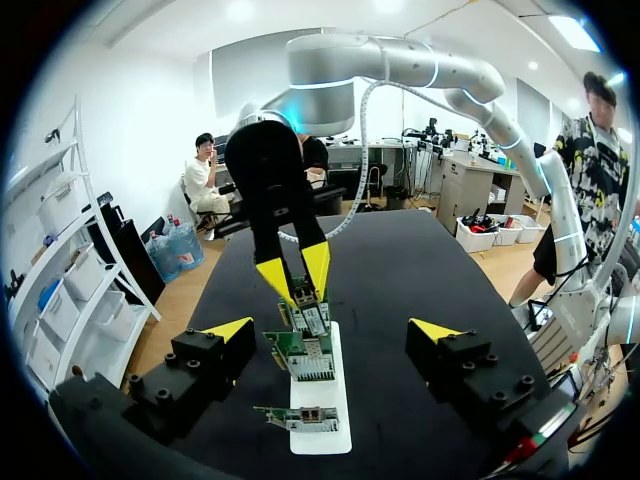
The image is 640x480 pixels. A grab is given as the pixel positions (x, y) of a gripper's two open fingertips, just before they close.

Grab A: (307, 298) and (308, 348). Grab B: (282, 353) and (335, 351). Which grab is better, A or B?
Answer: A

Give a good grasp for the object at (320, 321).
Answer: [[273, 327], [343, 313]]

